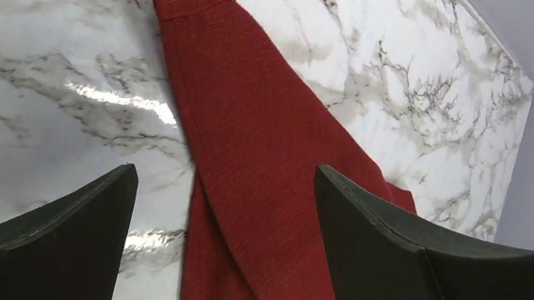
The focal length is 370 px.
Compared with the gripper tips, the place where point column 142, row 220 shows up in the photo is lower.
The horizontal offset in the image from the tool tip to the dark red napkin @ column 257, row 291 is 16 millimeters right.
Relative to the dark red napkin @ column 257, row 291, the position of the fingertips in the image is higher.
